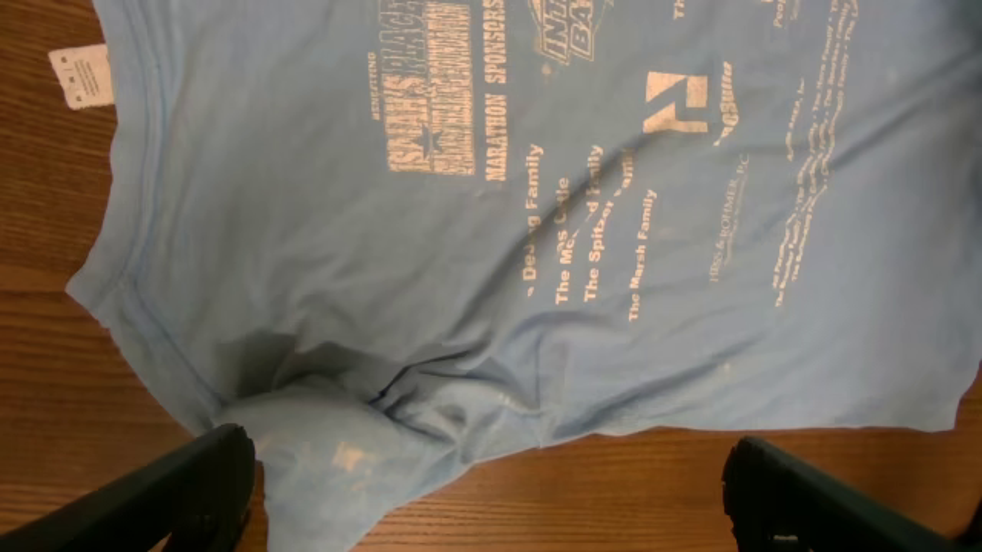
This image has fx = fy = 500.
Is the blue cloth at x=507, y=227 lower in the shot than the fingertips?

no

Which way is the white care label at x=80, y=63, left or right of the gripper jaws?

left

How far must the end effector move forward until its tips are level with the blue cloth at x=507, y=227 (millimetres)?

about 214 mm

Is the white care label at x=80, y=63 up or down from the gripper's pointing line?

up

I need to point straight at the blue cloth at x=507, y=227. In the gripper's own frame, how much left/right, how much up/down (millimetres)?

right 8 mm and down 33 mm

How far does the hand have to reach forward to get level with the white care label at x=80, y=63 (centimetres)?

about 18.3 cm

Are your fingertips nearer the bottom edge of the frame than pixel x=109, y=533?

no

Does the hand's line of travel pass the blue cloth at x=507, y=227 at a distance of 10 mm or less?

no

